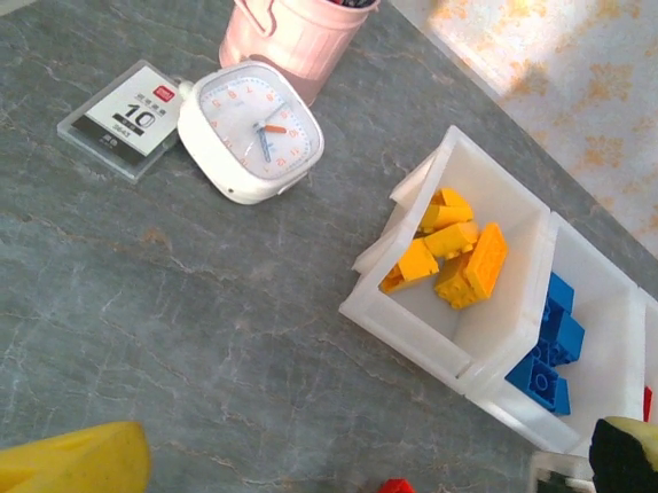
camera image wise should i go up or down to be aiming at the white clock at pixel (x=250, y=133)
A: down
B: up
B
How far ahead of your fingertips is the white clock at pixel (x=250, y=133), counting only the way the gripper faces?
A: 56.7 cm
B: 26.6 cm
B
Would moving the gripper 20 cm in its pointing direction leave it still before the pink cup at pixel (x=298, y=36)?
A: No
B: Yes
B
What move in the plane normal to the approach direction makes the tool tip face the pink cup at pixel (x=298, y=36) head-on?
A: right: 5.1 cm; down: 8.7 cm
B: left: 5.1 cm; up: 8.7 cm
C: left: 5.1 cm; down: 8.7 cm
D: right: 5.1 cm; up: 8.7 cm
B
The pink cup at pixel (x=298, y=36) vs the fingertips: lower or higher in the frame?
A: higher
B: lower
A
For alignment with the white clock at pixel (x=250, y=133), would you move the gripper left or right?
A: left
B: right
A
